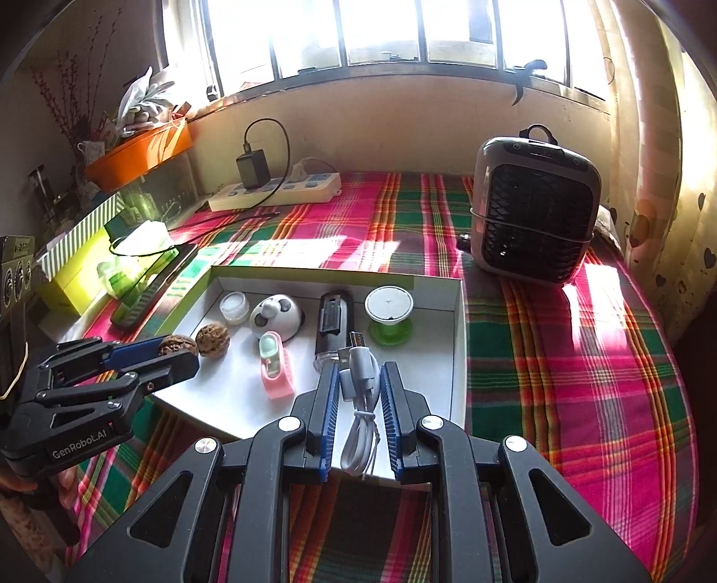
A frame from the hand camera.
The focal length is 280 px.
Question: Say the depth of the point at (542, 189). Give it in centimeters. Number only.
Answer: 16.9

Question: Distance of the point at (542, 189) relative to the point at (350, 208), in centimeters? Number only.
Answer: 27.0

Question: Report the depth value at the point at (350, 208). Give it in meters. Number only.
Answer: 0.385

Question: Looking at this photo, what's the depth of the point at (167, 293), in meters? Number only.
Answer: 0.297

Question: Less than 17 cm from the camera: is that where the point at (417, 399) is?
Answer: Yes.

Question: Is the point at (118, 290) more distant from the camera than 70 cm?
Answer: No.

